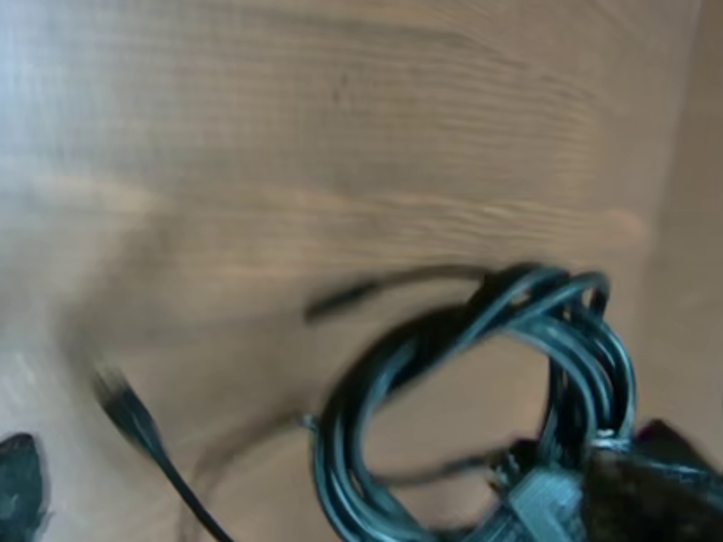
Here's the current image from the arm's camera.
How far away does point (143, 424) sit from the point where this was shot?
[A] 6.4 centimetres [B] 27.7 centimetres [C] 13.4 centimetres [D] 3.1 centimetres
[B] 27.7 centimetres
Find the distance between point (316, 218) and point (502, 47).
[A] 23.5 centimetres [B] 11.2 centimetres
[A] 23.5 centimetres
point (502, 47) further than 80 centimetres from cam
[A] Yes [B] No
[B] No
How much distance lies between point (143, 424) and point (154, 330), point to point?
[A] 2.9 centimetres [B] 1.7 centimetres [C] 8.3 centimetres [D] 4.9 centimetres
[D] 4.9 centimetres
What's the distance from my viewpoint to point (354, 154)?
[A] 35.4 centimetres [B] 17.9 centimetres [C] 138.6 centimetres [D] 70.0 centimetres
[A] 35.4 centimetres
